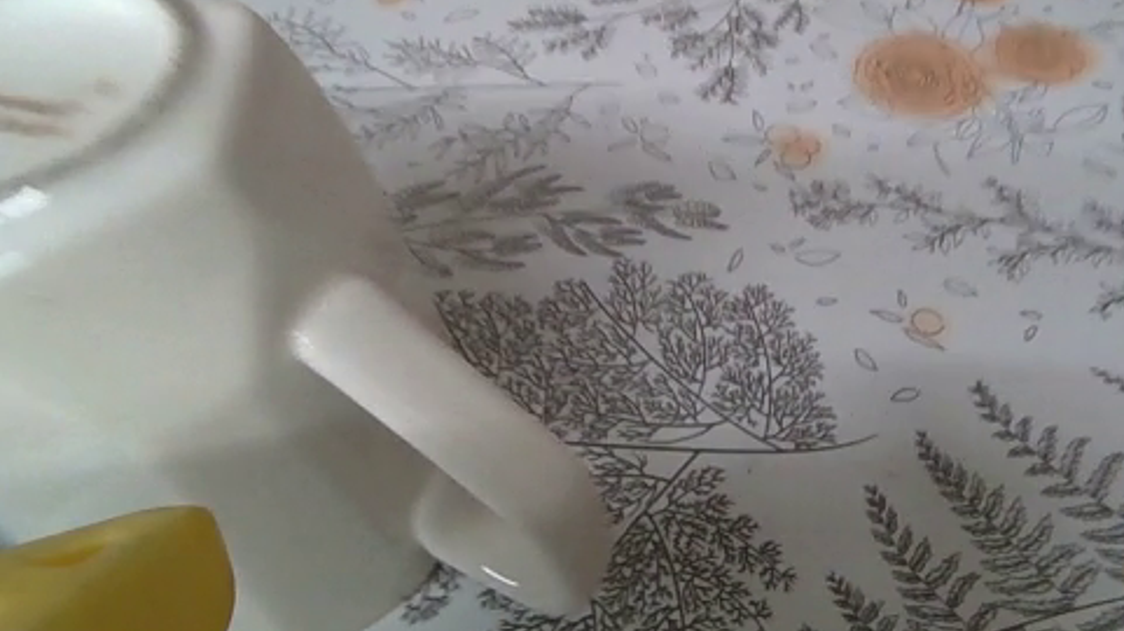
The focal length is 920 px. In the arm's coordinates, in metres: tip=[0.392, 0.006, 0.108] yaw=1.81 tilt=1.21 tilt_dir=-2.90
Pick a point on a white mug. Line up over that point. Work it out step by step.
White mug: pixel (127, 316)
Spot straight below the gripper: below the picture
Offset right in the picture ≈ -0.065 m
Offset up in the picture ≈ 0.027 m
Picture right, in the arm's axes = (cos(yaw), sin(yaw)) = (cos(1.81), sin(1.81)) = (-0.237, 0.972)
Picture up, in the arm's axes = (-sin(yaw), cos(yaw)) = (-0.972, -0.237)
Move = offset right × picture right + offset up × picture up = -0.065 × (-0.237, 0.972) + 0.027 × (-0.972, -0.237) = (-0.011, -0.070) m
Goal = tip + move = (0.392, 0.006) + (-0.011, -0.070) = (0.381, -0.064) m
Distance to move = √((-0.011)² + (-0.070)²) = 0.071 m
Already lined up (within 0.02 m)? 0.071 ≥ 0.02, so no
